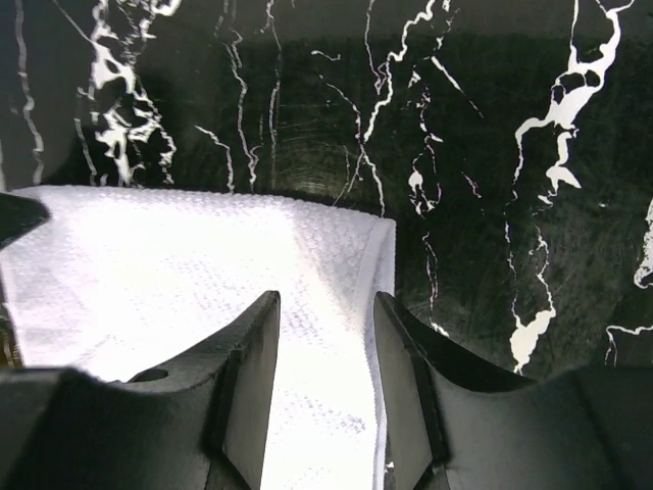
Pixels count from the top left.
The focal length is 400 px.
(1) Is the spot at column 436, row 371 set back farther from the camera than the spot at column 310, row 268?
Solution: No
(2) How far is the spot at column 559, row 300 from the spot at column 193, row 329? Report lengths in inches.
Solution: 7.2 inches
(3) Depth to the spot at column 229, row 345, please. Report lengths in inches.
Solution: 3.7 inches
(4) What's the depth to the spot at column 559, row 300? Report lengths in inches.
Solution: 6.6 inches
